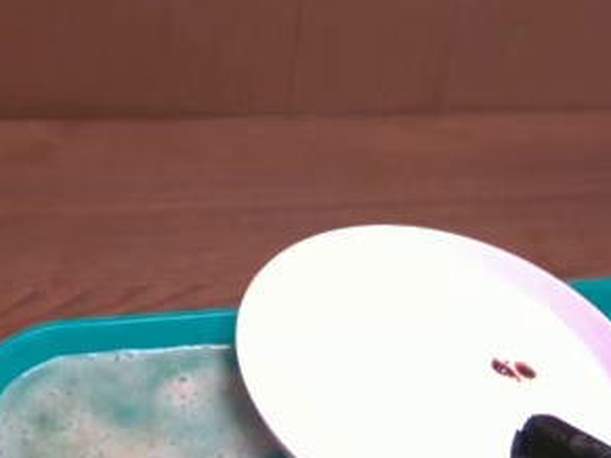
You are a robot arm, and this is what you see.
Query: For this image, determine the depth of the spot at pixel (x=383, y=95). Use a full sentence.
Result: From the lens, the spot at pixel (x=383, y=95) is about 65.0 centimetres away.
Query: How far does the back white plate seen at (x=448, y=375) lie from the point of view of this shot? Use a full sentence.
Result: The back white plate seen at (x=448, y=375) sits 35.7 centimetres from the camera.
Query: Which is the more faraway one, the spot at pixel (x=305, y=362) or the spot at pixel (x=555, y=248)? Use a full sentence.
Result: From the camera's viewpoint, the farther of the spot at pixel (x=305, y=362) and the spot at pixel (x=555, y=248) is the spot at pixel (x=555, y=248).
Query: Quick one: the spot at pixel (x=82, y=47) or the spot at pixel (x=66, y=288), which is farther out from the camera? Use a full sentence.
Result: As for the spot at pixel (x=66, y=288) and the spot at pixel (x=82, y=47), the farther away is the spot at pixel (x=82, y=47).
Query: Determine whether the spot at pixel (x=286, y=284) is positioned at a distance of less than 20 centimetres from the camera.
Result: no
